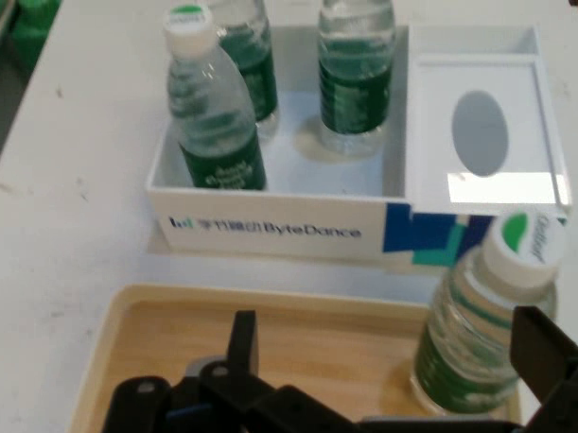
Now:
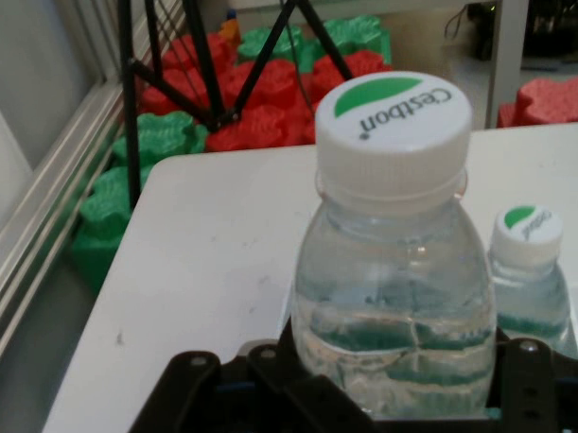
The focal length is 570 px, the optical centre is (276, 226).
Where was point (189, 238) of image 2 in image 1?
[120, 15]
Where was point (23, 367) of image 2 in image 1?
out of view
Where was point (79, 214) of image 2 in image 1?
[17, 2]
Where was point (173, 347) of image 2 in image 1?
[107, 99]
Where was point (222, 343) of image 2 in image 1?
[149, 95]
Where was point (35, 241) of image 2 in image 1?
out of view
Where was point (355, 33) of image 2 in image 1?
out of view
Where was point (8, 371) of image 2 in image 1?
out of view
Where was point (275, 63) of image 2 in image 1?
out of view
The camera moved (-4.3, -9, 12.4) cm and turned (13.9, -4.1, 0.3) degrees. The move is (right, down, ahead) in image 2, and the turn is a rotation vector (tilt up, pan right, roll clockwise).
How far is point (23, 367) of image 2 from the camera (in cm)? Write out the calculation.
In image 1: out of view, so can't triangulate
Depth by eye ≈ 78.6 cm
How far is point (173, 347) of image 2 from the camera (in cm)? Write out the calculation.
In image 1: (107, 99)
Lens distortion: small
Corrected for the turn = (107, 99) rotated by (-13.9, 4.1, -0.3) degrees = (154, 241)
Parallax in y = 241 − 347 = -106 px
Pixels from centre = 241 − 226 = 15 px
Depth = (focal length × move down − pixels from centre × move ahead) / parallax = (570 × (-9) − 15 × 12.4) / (-106) = (-5130 − 186) / (-106) = -5316 / (-106) = 50.2 cm
